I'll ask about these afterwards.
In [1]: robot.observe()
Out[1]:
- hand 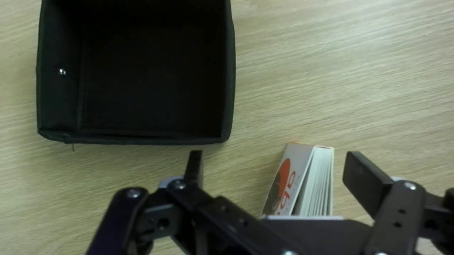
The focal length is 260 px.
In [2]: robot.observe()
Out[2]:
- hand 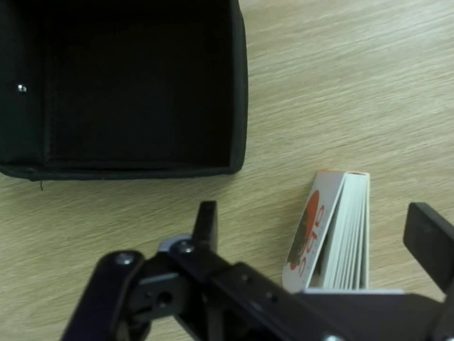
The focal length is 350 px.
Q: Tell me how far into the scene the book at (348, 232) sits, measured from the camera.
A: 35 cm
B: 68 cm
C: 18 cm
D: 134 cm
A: C
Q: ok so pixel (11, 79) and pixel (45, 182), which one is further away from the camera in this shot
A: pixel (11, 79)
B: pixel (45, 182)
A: B
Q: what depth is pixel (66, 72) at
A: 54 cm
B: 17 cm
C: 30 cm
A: C
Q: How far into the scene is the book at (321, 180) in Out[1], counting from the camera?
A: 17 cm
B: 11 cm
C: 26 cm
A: A
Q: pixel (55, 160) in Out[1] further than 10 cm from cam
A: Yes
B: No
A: A
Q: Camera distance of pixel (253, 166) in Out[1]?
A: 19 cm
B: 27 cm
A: B
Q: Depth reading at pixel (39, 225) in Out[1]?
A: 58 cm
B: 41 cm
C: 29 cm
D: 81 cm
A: C
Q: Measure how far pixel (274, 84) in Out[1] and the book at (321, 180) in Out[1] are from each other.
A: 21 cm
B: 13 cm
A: B
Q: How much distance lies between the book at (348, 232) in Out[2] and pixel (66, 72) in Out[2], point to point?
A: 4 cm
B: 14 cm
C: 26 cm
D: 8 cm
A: C
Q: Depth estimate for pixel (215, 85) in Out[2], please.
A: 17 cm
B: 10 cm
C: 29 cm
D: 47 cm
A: C
